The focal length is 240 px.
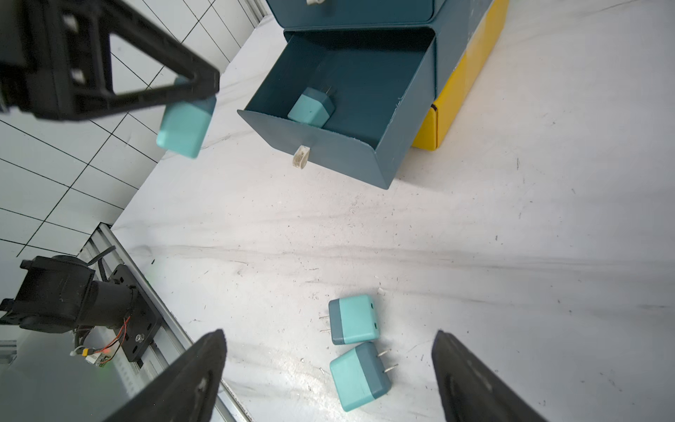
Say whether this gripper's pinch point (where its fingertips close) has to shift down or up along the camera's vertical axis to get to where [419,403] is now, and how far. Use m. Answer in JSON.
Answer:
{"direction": "down", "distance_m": 0.112}

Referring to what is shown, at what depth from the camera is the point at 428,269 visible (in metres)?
0.255

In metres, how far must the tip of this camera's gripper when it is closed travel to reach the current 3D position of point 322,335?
0.195

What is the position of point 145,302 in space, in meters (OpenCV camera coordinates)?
(-0.307, 0.143, 0.395)

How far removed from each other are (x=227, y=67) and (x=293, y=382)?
2.516ft

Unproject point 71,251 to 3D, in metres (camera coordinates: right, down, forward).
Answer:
(-0.635, 0.093, 0.580)

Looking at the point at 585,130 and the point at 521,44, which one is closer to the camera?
the point at 585,130

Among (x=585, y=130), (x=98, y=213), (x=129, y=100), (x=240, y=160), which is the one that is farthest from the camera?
(x=98, y=213)

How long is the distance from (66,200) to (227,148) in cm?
40.3

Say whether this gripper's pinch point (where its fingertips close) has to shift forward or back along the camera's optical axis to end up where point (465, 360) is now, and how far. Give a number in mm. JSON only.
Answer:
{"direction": "back", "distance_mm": 19}

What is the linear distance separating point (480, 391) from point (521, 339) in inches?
7.60

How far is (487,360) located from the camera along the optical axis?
20.7cm

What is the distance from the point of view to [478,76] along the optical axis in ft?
1.079

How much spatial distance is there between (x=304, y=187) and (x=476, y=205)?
0.764 ft

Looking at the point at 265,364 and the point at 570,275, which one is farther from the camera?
the point at 265,364

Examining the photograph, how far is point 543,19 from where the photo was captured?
12.82 inches

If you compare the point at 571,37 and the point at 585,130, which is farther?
the point at 571,37

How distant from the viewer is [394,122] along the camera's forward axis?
18.8 cm

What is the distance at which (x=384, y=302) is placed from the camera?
0.853 ft

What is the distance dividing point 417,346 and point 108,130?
752 millimetres

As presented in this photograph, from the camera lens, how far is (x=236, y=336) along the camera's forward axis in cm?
31.5

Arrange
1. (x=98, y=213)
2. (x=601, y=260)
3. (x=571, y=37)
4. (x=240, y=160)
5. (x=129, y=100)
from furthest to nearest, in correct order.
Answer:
(x=98, y=213)
(x=240, y=160)
(x=571, y=37)
(x=601, y=260)
(x=129, y=100)

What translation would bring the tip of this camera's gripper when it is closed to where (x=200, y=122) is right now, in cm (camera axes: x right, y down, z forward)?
(-8.3, -10.4, 5.6)

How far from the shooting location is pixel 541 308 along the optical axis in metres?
0.207

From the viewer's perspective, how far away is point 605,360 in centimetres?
18.1

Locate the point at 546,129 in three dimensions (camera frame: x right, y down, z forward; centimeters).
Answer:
(24.5, -8.6, 26.5)

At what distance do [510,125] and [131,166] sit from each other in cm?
80.3
